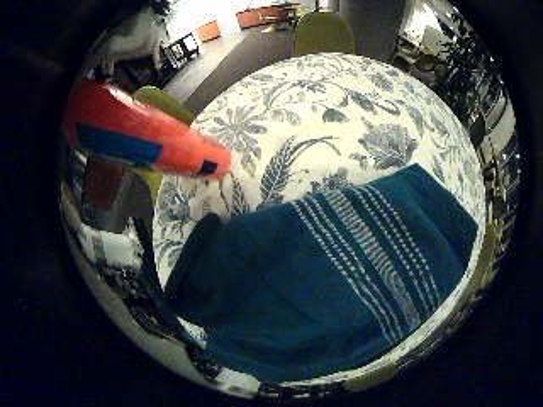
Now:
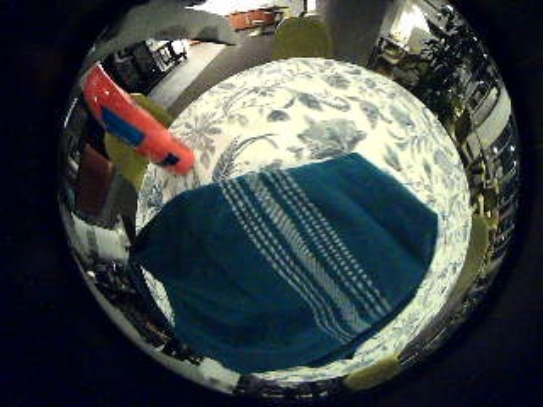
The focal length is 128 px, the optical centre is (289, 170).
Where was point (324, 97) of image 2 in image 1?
[376, 99]
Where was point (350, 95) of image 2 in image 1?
[396, 99]
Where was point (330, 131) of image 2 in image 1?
[388, 138]
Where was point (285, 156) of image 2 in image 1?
[350, 165]
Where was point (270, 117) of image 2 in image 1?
[326, 117]
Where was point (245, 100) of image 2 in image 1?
[291, 95]
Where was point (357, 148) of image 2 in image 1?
[414, 158]
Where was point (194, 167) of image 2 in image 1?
[232, 171]
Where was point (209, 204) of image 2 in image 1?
[281, 234]
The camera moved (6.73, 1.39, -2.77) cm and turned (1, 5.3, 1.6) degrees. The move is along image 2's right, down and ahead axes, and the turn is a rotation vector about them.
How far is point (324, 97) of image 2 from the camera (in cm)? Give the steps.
Match in image 1: (376, 99)
Lens distortion: too large to triangulate
Depth by eye ≈ 23.4 cm
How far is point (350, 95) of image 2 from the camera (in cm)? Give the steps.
Match in image 1: (396, 99)
Lens distortion: too large to triangulate
Depth by eye ≈ 24.3 cm
